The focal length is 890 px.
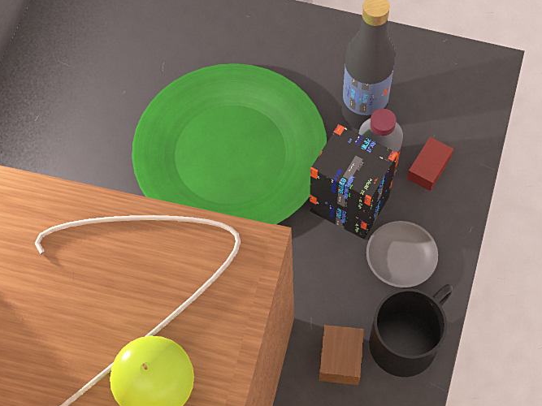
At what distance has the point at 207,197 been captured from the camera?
1160mm

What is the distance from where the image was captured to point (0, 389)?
78.1cm

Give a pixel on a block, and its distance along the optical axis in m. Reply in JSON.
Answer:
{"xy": [341, 355], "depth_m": 1.030}

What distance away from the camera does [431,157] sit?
114.9cm

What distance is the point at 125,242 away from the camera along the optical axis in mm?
835

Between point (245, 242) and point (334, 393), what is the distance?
30.7 centimetres

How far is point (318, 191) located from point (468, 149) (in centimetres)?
23.3

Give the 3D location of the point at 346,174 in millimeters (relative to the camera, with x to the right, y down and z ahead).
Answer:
(87, -32, 1033)

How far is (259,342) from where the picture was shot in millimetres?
791

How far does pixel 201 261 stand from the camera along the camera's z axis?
2.706 feet

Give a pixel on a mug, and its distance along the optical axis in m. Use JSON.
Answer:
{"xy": [409, 330], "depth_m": 1.077}

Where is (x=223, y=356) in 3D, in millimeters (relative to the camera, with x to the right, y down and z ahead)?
(-42, 135, 787)

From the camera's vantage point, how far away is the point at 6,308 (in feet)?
2.663

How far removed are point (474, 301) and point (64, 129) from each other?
1139mm

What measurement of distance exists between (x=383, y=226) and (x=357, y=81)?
0.183 meters

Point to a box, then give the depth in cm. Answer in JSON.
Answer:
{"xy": [351, 181], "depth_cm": 103.0}

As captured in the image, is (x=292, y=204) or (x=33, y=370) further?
(x=292, y=204)

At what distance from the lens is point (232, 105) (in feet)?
3.991
